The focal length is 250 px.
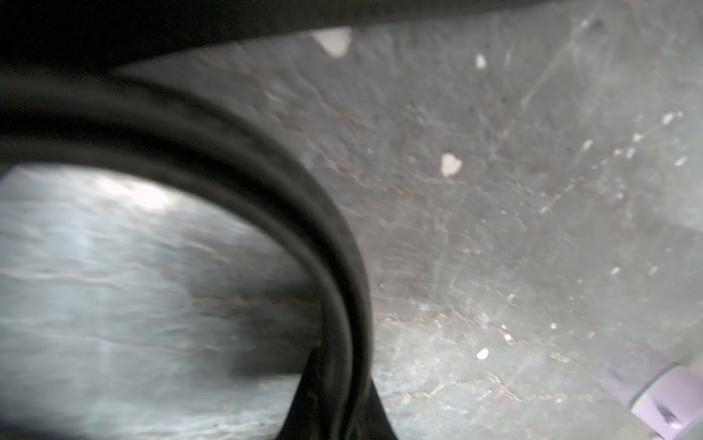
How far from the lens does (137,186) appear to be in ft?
0.176

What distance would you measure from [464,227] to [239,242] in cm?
7.7

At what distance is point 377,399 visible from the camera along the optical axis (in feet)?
0.226

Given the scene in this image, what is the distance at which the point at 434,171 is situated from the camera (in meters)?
0.077

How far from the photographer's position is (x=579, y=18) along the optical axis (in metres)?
0.072

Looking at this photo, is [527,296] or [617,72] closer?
[617,72]

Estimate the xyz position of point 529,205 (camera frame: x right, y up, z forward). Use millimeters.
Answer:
(75, 6, 98)

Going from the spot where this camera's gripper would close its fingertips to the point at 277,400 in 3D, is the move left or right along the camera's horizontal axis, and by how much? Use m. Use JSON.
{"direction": "left", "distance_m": 0.025}

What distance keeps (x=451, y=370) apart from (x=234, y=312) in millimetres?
118

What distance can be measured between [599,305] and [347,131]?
0.207 m

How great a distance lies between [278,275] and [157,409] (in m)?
0.058

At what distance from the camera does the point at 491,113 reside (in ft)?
0.247

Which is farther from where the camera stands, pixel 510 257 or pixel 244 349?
pixel 510 257

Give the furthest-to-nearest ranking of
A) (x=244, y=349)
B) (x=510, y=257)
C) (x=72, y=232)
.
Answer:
(x=510, y=257), (x=244, y=349), (x=72, y=232)

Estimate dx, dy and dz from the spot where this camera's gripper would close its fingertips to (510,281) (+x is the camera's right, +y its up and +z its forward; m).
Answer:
(0.079, 0.024, 0.020)

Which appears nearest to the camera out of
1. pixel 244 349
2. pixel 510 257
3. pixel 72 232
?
pixel 72 232

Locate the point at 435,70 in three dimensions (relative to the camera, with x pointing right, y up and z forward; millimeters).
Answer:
(25, 37, 65)

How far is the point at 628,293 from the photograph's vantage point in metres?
0.169

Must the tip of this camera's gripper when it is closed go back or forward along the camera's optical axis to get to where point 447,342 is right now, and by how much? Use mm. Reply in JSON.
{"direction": "forward", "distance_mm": 23}

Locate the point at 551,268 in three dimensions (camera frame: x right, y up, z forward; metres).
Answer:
(0.105, -0.022, 0.123)

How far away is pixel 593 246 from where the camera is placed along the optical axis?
0.418 feet

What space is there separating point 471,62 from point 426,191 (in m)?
0.035

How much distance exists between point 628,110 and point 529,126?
5.1cm

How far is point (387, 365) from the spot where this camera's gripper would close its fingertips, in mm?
27

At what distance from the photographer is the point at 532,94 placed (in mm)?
77

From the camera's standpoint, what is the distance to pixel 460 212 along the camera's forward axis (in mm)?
87

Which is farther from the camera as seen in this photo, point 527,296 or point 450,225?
point 527,296
